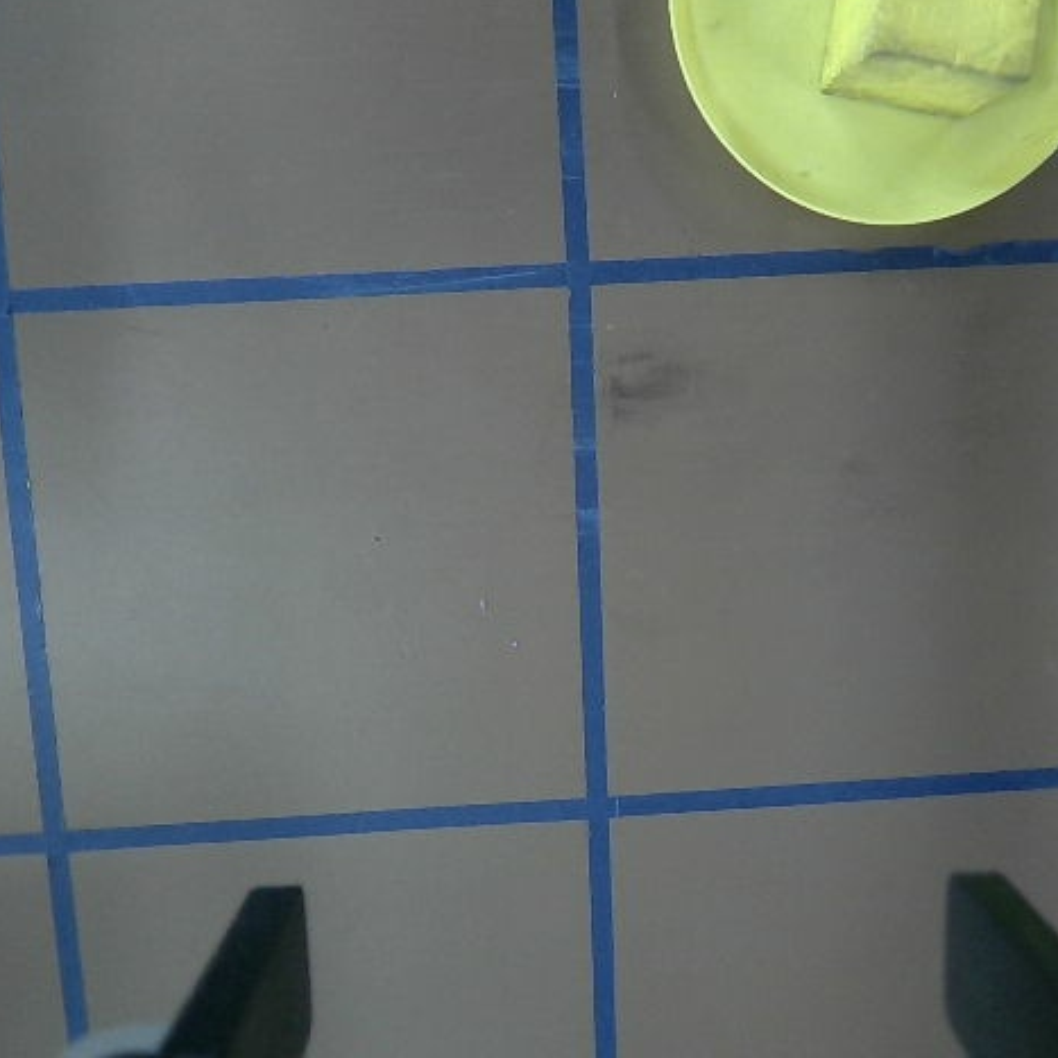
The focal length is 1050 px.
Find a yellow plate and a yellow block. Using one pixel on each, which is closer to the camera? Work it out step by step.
Yellow plate: pixel (785, 141), depth ≈ 43.5 cm
Yellow block: pixel (936, 35), depth ≈ 38.1 cm
Compare the depths: 38.1 < 43.5
Closer: yellow block
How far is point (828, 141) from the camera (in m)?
0.436
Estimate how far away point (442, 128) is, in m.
0.436
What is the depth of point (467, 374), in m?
0.450
